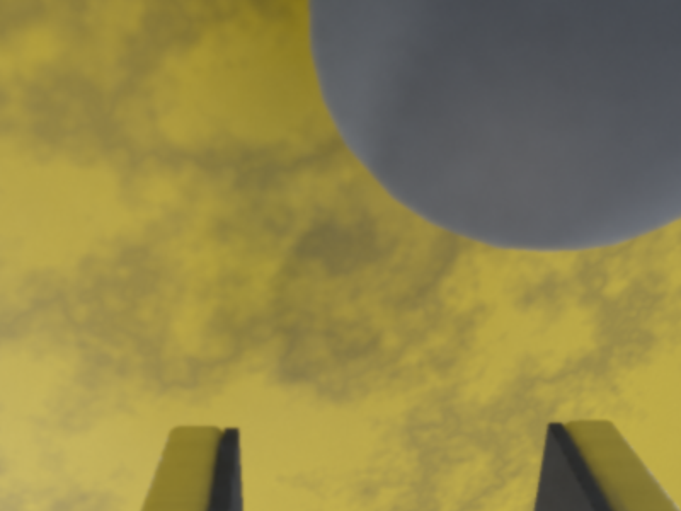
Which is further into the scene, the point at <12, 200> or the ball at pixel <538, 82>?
the point at <12, 200>
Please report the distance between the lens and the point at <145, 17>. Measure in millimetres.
76 millimetres
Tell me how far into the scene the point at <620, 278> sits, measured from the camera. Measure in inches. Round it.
4 inches
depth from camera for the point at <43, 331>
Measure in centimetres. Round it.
9 centimetres
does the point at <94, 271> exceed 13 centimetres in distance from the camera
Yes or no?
no
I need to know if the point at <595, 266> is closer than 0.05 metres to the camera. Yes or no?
no
